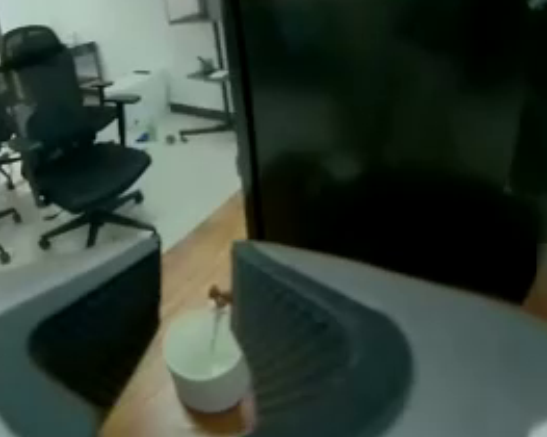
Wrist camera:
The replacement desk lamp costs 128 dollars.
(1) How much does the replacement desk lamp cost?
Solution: 128 dollars.
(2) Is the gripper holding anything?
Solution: It seems to have a small brown-tipped thin item at its fingertips, above a white cup-like object.
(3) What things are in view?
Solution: Gripper fingers, white cup-like object, small brown-tipped item, office chair, large dark screen-like panel, wooden surface, shelf-like stand.
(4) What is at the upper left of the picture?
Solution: A black office chair.
(5) Does the camera see point 5,11 at a greater distance than point 209,363? (Y/N)
Solution: Y
